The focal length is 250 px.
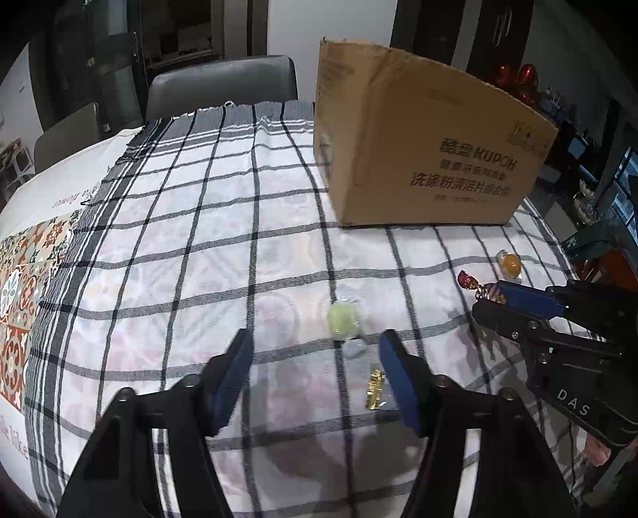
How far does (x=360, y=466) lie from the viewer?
11.2cm

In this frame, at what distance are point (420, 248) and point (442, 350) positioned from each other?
9.7 centimetres

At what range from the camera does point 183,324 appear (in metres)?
0.16

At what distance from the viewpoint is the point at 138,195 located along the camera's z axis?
0.777 feet

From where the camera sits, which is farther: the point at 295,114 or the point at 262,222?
the point at 295,114

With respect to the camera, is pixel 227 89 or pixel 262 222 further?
pixel 227 89

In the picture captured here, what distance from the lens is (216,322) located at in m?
0.16

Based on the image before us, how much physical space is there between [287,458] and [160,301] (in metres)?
0.14

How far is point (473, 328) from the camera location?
0.17 metres

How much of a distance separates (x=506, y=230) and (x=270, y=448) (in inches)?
13.61

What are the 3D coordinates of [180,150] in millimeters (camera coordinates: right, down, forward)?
(-207, -184, 300)

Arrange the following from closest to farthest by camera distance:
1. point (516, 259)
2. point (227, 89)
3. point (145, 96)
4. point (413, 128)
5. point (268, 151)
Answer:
point (413, 128) → point (516, 259) → point (268, 151) → point (227, 89) → point (145, 96)

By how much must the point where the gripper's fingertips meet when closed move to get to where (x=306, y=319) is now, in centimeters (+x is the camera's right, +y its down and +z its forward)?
(-0.7, -0.1, 3.6)

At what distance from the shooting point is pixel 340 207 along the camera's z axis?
20.1cm

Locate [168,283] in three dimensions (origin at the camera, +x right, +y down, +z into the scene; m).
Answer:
(-0.120, 0.010, 0.173)

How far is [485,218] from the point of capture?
0.760 ft

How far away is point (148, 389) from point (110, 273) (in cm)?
12.1

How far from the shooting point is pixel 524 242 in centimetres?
24.1

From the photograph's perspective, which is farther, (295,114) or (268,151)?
(295,114)

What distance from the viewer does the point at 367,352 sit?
0.512 feet

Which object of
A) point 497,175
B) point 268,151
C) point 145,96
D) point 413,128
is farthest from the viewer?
point 145,96

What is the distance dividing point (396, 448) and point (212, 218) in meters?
0.24

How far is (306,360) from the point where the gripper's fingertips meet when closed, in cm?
3.1

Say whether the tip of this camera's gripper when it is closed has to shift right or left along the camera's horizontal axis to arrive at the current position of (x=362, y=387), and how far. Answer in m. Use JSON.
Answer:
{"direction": "right", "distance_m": 0.030}

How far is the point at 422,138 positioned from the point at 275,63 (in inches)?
19.36

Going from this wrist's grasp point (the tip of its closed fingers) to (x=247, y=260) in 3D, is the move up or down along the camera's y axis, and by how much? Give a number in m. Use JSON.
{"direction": "up", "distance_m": 0.043}

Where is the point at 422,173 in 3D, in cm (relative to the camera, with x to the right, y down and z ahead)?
(8.4, -7.8, 17.1)
